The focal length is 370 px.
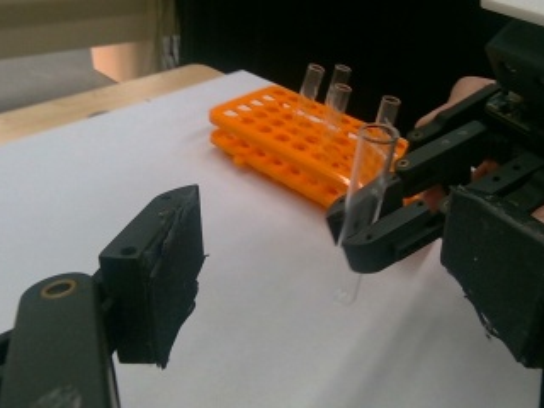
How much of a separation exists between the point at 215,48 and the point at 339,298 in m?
1.357

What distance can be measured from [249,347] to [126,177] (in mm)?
211

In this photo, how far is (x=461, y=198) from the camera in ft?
0.293

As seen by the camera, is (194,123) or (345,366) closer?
(345,366)

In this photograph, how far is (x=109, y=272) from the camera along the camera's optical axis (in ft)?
0.230

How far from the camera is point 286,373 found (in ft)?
0.763

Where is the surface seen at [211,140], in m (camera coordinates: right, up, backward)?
(-0.065, 0.069, -0.405)

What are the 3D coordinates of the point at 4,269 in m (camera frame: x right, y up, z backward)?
(-0.188, -0.046, -0.264)

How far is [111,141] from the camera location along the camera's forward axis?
0.407 meters

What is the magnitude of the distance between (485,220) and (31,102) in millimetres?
2140

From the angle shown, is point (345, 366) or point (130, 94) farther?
point (130, 94)

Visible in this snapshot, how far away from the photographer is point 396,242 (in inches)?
6.07

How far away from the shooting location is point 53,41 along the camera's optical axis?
58.00 inches

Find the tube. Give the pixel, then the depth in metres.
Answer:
(371, 170), 0.154 metres

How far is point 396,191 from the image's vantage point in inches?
6.71

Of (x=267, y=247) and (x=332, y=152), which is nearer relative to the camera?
(x=267, y=247)

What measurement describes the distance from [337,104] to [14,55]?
1.554 meters

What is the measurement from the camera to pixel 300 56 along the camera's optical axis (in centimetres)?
126.0
